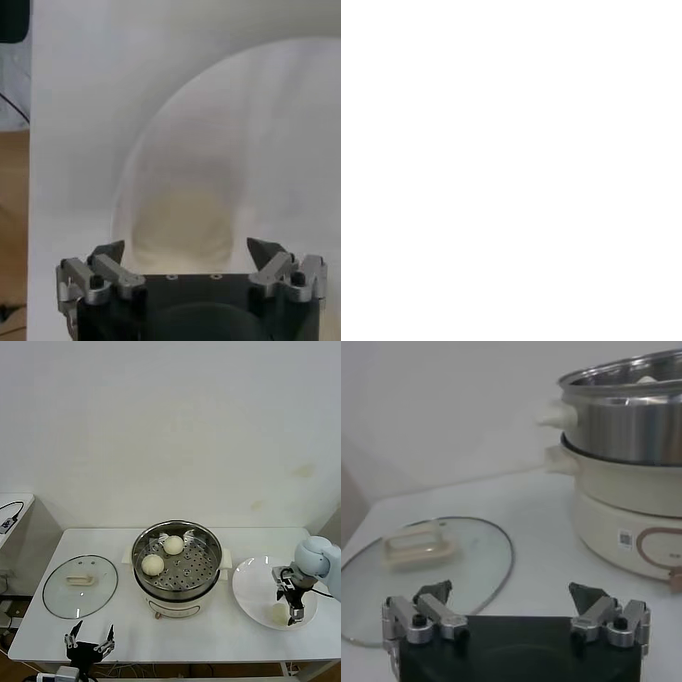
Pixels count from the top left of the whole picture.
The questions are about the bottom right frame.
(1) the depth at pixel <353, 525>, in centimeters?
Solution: 77.8
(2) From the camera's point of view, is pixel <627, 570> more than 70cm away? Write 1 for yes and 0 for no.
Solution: 0
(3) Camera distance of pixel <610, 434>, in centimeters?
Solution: 30.0
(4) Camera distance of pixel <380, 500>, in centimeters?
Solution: 72.9
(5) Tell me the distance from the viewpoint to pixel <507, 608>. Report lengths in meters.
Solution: 0.368
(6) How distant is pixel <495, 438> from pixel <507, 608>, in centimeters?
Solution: 43.3
